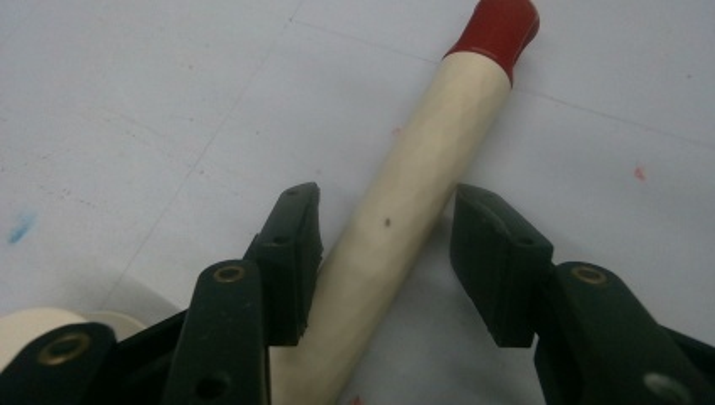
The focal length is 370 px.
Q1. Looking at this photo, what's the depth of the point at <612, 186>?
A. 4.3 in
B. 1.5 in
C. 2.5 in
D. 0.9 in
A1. A. 4.3 in

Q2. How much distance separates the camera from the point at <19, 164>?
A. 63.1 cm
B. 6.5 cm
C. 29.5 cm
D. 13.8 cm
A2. D. 13.8 cm

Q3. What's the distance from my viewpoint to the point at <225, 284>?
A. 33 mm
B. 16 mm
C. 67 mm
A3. C. 67 mm

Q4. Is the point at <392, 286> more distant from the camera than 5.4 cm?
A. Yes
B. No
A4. A. Yes

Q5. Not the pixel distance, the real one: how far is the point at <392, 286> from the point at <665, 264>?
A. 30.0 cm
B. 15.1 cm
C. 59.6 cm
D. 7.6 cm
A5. D. 7.6 cm

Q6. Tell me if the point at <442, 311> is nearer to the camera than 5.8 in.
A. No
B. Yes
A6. B. Yes

